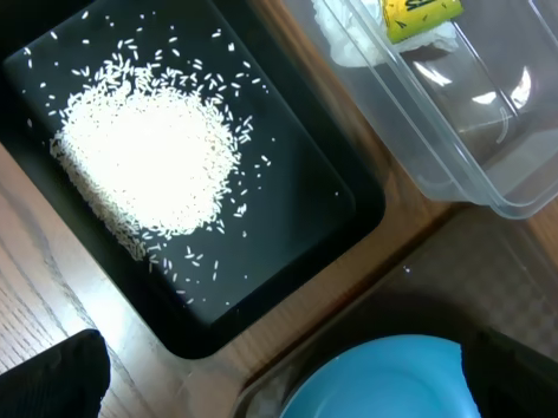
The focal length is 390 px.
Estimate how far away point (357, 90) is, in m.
0.292
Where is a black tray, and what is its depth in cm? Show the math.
Pixel: (292, 254)
Edges: (56, 211), (272, 38)
Size in the image = √((272 - 56)² + (211 - 38)²) = 277 px
Actual size ≈ 20.6 cm
Depth = focal length × actual size / size in the image = 390 × 20.6 / 277 = 29.0 cm
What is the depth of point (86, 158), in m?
0.284
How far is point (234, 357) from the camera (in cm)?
29.9
